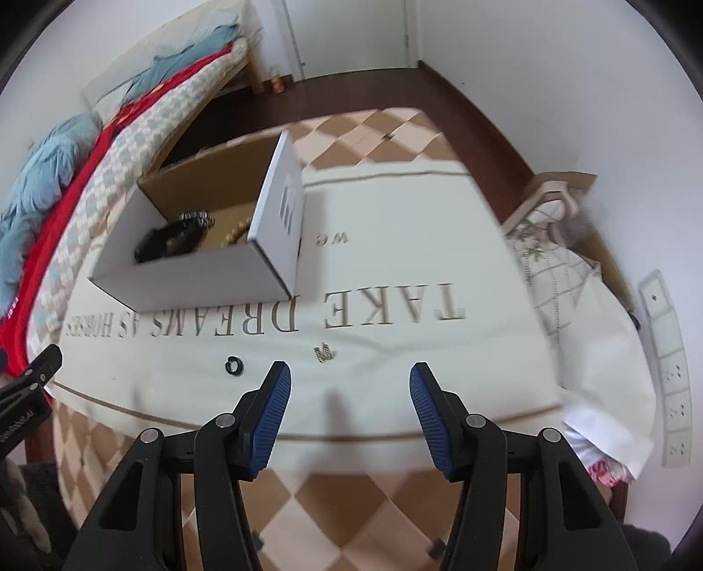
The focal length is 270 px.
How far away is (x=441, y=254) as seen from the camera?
199 millimetres

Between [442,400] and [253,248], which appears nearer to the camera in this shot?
[442,400]

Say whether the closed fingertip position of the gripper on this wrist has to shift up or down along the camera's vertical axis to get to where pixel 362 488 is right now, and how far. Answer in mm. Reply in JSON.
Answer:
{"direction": "down", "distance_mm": 79}

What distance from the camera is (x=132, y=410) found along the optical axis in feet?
0.55

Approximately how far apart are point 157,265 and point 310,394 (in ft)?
0.43

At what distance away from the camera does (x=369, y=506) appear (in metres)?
0.13

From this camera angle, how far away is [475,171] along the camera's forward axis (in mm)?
869

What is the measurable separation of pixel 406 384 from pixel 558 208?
0.54 metres

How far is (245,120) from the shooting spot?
4.245 feet

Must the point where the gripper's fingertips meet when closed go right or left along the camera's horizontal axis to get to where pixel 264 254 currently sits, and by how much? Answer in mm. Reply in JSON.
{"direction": "left", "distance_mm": 49}

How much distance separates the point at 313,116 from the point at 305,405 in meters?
1.45

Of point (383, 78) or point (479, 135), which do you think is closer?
point (479, 135)

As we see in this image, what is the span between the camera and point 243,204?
252mm

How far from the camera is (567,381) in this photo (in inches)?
14.22

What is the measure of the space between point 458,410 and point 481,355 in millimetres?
93

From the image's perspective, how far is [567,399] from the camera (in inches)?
13.63

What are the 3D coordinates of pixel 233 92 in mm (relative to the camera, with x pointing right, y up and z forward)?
(-902, 1598, 1498)

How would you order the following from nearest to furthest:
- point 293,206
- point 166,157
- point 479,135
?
1. point 293,206
2. point 166,157
3. point 479,135

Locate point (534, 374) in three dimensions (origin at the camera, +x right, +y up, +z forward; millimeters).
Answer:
(127, -53, 150)

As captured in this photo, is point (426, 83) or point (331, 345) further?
point (426, 83)

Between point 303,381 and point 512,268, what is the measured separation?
179 mm

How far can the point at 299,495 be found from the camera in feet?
0.45

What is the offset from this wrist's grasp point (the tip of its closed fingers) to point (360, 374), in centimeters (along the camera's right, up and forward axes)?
(0.6, -1.2, 3.8)

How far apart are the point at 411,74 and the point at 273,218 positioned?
2047 millimetres

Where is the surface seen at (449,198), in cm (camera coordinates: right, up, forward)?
(9.1, 9.2, 22.4)

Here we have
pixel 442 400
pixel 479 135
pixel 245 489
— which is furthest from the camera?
pixel 479 135

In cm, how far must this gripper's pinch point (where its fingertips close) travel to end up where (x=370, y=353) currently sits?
4.5
